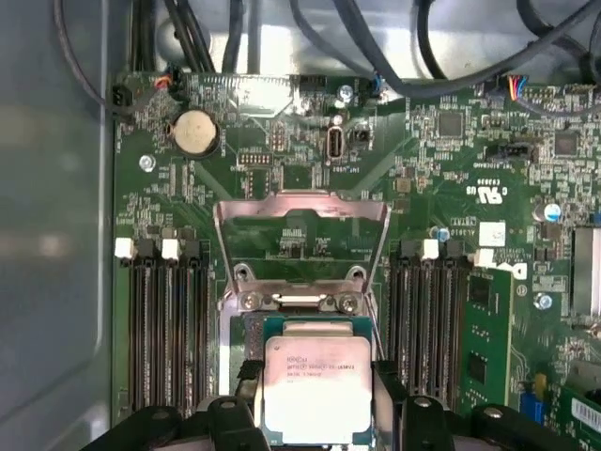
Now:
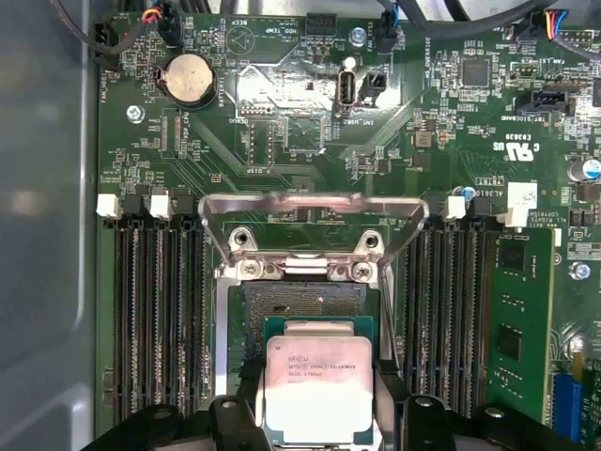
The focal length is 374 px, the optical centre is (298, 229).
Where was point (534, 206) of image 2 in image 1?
[503, 243]
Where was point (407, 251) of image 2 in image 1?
[389, 284]
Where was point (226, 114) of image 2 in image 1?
[228, 162]
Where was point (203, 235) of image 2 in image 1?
[207, 271]
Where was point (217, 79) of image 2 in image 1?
[220, 132]
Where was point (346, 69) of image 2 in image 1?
[334, 126]
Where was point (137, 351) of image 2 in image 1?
[149, 374]
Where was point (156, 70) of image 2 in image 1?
[166, 125]
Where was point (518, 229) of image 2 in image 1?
[485, 269]
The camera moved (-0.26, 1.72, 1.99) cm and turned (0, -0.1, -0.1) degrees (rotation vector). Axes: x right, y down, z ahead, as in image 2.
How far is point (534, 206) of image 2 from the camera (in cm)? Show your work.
Same point in image 1: (503, 243)
Lens distortion: small
With the camera's turn undone = (503, 243) rotated by (0, 0.1, 0.1) degrees = (504, 243)
Shift in y = 243 − 206 = 37 px
Pixels from centre = 243 − 229 = 14 px
Depth = (focal length × move down − pixels from centre × move ahead) / shift = (374 × 1.72 − 14 × 1.99) / 37 = (643.28 − 27.86) / 37 = 615.42 / 37 = 16.6 cm
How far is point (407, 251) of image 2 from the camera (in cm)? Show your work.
Same point in image 1: (389, 284)
Lens distortion: small
With the camera's turn undone = (389, 284) rotated by (0, 0.1, 0.1) degrees = (390, 284)
Shift in y = 284 − 251 = 33 px
Pixels from centre = 284 − 229 = 55 px
Depth = (focal length × move down − pixels from centre × move ahead) / shift = (374 × 1.72 − 55 × 1.99) / 33 = (643.28 − 109.45) / 33 = 533.83 / 33 = 16.2 cm
